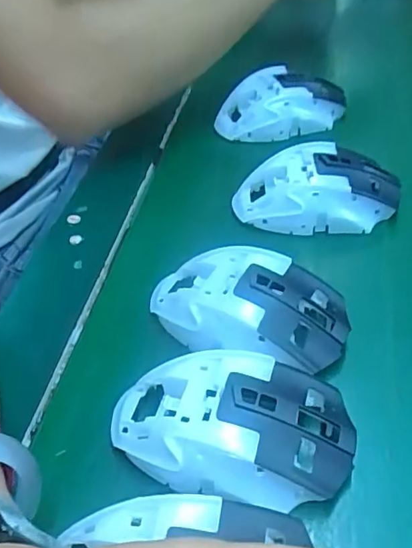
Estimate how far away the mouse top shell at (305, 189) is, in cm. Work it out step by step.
Endpoints: (232, 197), (400, 196)
True span ≈ 11.8 cm
Apparent span = √((400 − 232)² + (197 − 196)²) = 168 px
Focal length ≈ 540 px
Depth = focal length × true span ÷ apparent span = 540 × 11.8 ÷ 168 = 37.9 cm
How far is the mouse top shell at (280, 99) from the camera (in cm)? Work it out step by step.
Endpoints: (214, 124), (345, 95)
True span ≈ 11.7 cm
Apparent span = √((345 − 214)² + (124 − 95)²) = 134 px
Depth = focal length × true span ÷ apparent span = 540 × 11.7 ÷ 134 = 47.1 cm
